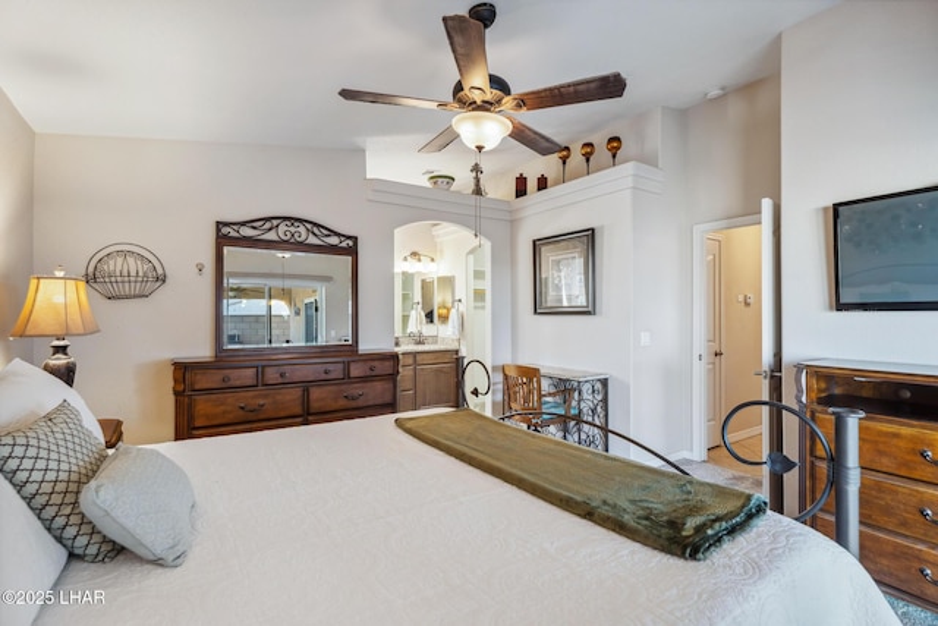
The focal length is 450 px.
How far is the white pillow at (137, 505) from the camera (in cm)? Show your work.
Opposite edges: (86, 484), (190, 549)
True size ≈ 27.7 cm
Apparent size = √((190 - 86)² + (549 - 484)²) = 123 px
Distance from the camera = focal length · true size / apparent size = 450 · 27.7 / 123 = 101.3 cm
